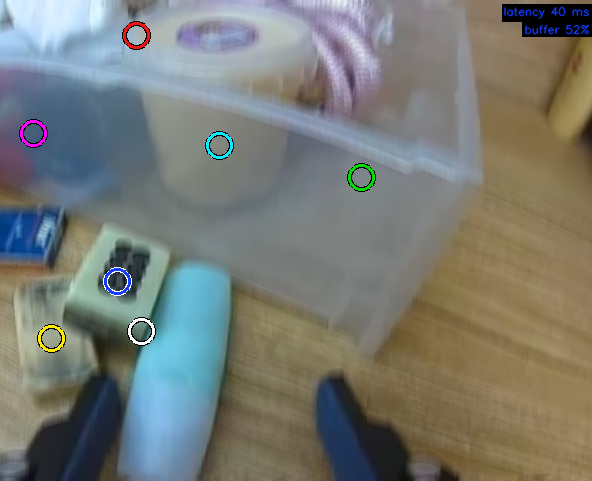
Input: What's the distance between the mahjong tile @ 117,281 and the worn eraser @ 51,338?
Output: approx. 28 millimeters
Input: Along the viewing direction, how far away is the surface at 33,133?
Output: approx. 126 millimeters
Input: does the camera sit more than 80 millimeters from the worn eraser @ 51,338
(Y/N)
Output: Y
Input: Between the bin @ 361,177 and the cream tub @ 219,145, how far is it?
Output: approx. 36 millimeters
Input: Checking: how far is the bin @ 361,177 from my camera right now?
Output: approx. 95 millimeters
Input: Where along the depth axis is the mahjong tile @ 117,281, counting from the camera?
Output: approx. 118 millimeters
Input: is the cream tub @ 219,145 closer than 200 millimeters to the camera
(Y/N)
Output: Y
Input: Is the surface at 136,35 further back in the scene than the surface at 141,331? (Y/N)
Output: Y
